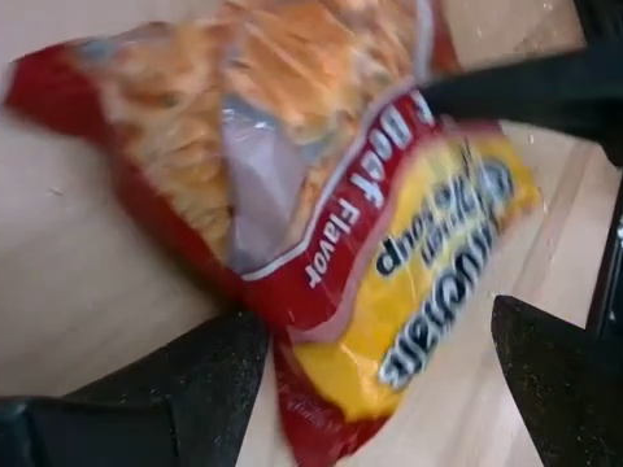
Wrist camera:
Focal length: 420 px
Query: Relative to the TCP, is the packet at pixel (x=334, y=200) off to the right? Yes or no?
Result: No
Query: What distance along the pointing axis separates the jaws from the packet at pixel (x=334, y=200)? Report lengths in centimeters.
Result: About 0.8cm
